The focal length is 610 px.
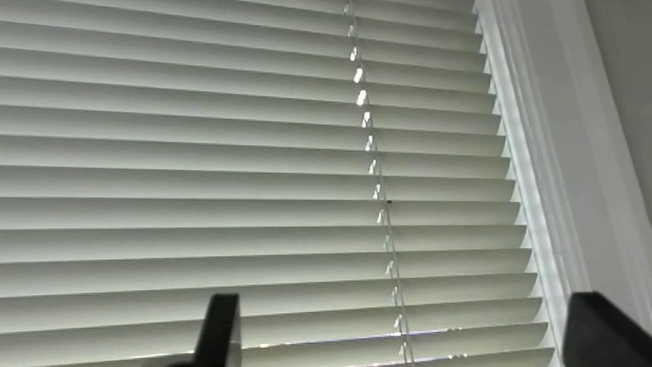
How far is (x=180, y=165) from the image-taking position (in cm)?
42.8

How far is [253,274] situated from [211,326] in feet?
0.943

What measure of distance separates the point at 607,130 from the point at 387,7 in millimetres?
218

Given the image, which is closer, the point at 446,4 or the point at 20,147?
the point at 20,147

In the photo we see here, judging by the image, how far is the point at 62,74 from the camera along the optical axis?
0.420m

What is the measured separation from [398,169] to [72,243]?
0.840 feet

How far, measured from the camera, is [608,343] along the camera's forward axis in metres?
0.139

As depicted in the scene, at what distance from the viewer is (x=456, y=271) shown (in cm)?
46.4

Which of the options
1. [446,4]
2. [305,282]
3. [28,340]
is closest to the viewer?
[28,340]

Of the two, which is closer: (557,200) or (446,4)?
(557,200)

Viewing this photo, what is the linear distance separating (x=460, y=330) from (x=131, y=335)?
0.233 meters

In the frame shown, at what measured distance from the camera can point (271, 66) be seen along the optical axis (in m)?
0.491

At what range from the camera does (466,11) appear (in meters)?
0.584

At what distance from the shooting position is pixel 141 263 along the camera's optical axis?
39.0cm

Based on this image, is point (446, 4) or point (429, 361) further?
point (446, 4)

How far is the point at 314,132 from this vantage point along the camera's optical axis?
48.3cm

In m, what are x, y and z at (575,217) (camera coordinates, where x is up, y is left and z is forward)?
(-0.028, -0.197, 0.494)

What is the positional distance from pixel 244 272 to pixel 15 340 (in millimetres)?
149

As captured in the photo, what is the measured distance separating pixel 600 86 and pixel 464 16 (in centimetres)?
13.5

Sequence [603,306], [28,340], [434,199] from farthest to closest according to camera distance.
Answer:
[434,199] > [28,340] > [603,306]

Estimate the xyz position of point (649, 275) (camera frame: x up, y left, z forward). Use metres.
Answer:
(-0.074, -0.255, 0.493)

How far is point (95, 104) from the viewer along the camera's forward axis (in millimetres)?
420

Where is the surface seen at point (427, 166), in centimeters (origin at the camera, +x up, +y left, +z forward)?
(1.3, -8.3, 50.8)
